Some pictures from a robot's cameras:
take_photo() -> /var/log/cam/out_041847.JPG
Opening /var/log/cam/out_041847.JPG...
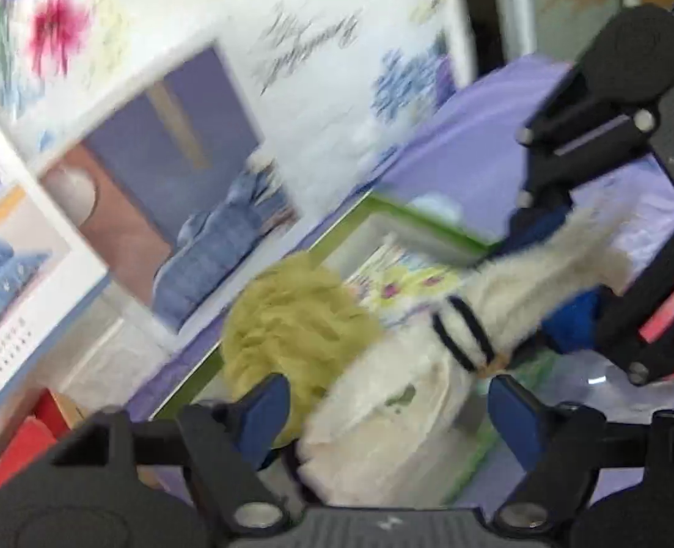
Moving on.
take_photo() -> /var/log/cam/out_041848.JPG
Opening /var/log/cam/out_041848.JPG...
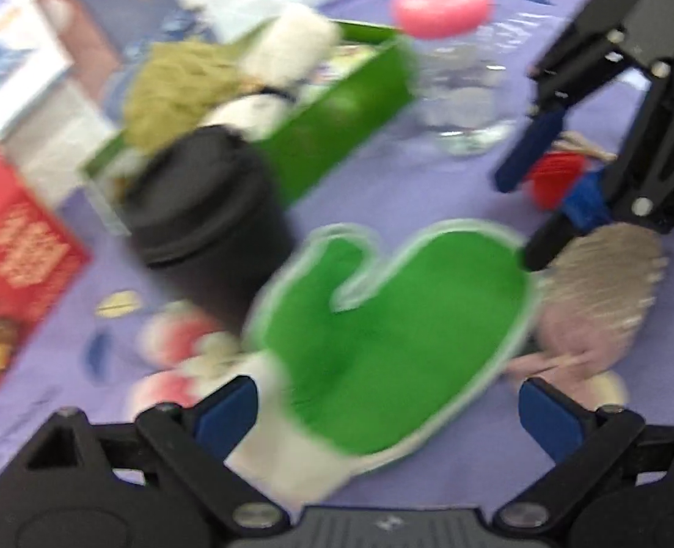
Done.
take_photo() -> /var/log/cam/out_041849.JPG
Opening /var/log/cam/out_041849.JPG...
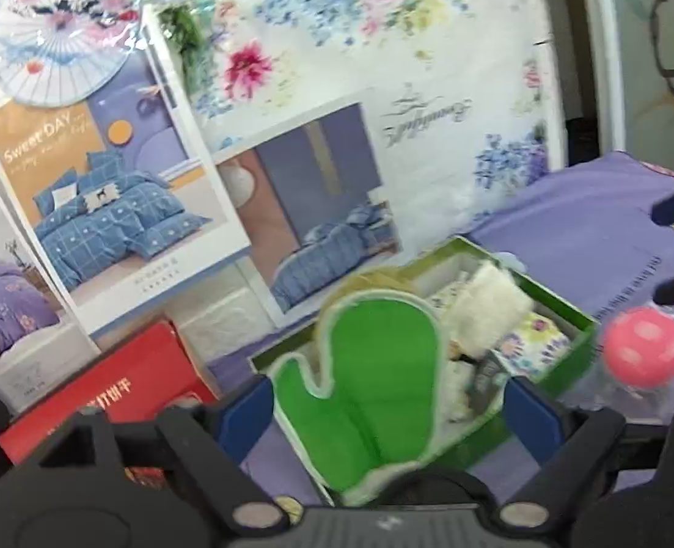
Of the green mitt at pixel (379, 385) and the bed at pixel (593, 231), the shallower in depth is the green mitt.
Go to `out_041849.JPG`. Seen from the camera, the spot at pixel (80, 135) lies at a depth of 0.38 m.
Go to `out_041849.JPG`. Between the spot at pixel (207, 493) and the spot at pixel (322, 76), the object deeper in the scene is the spot at pixel (322, 76).
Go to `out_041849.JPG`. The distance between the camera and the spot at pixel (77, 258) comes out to 0.41 m.
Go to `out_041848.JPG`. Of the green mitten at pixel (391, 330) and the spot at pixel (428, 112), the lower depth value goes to the green mitten at pixel (391, 330).
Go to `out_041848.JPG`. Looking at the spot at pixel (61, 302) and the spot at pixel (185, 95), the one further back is the spot at pixel (61, 302).
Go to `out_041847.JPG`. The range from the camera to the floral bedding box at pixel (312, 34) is 0.39 m.
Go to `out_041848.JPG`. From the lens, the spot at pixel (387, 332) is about 0.24 m away.
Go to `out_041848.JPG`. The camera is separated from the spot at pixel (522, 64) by 0.37 m.
